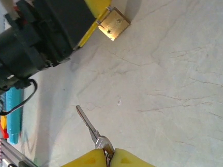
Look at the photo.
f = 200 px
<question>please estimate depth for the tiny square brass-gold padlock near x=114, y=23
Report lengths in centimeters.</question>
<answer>23.1 cm</answer>
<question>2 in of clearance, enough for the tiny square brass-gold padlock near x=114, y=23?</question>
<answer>yes</answer>
